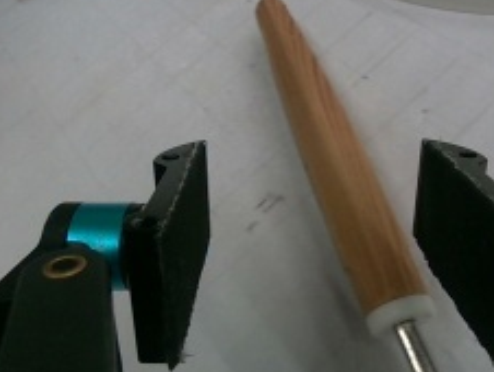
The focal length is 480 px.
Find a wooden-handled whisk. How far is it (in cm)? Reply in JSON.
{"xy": [337, 169], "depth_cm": 12.7}
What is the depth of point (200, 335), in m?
0.138
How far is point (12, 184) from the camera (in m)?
0.188
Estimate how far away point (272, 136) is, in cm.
16.6
